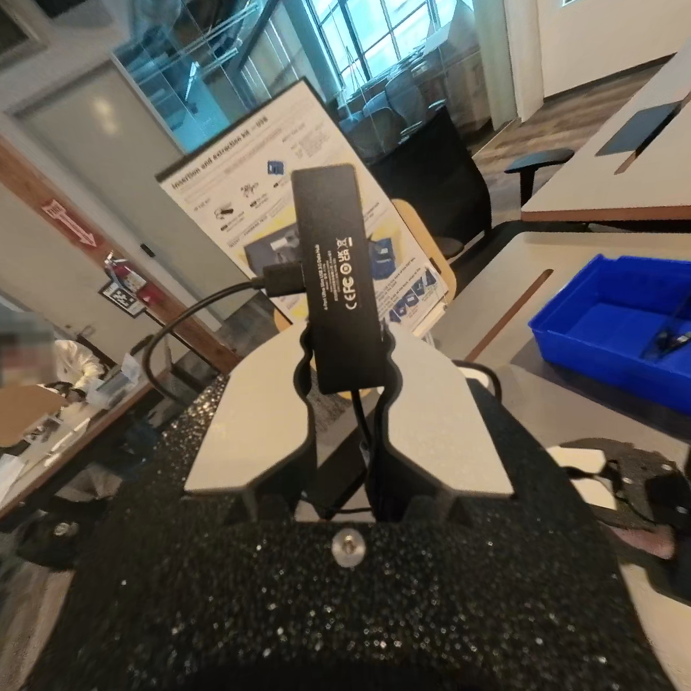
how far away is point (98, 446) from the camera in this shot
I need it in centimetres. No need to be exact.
148 centimeters
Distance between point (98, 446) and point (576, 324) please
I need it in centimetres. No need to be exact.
202 centimeters
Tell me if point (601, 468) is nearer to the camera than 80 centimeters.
Yes
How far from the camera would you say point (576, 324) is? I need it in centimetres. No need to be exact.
59 centimeters
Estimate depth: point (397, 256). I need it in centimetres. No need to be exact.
54 centimeters
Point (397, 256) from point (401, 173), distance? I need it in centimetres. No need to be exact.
88 centimeters
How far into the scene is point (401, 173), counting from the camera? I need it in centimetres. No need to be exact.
121 centimeters
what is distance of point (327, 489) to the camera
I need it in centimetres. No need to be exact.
62 centimeters
